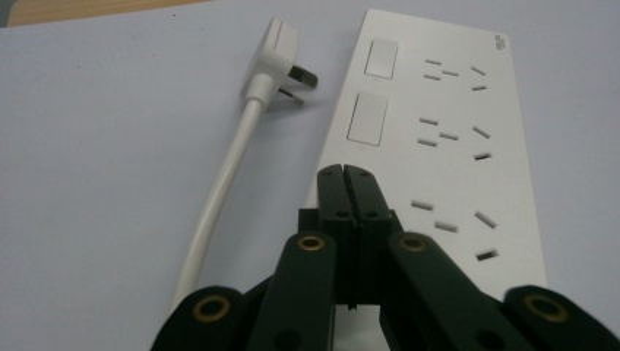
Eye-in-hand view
| line length the white power strip at pixel 446,125 to pixel 136,127 (centimeters) | 15.5 |
| line length pixel 81,43 to pixel 483,227 (centimeters) | 25.0 |
| line length pixel 72,185 to pixel 129,199 (centimeters) | 2.9 |
| line length pixel 370,209 to pixel 221,25 (centimeters) | 19.5 |
| the white power strip at pixel 446,125 z distance from camera (centimeters) | 14.2 |
| pixel 370,209/pixel 72,185 farther from lens | pixel 72,185 |
| pixel 483,227/pixel 129,199 farther from lens | pixel 129,199 |
